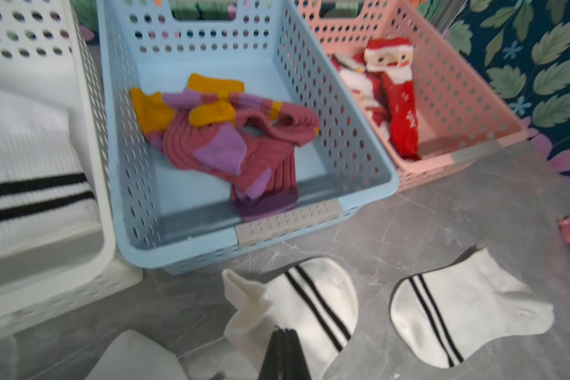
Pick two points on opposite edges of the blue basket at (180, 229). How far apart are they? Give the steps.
Actual size ≈ 21.1 cm
Edge pixels: (108, 138), (366, 121)
Apparent size = √((366 − 108)² + (138 − 121)²) = 259 px
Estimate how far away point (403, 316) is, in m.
0.235
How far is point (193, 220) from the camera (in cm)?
23.4
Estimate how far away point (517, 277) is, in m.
0.290
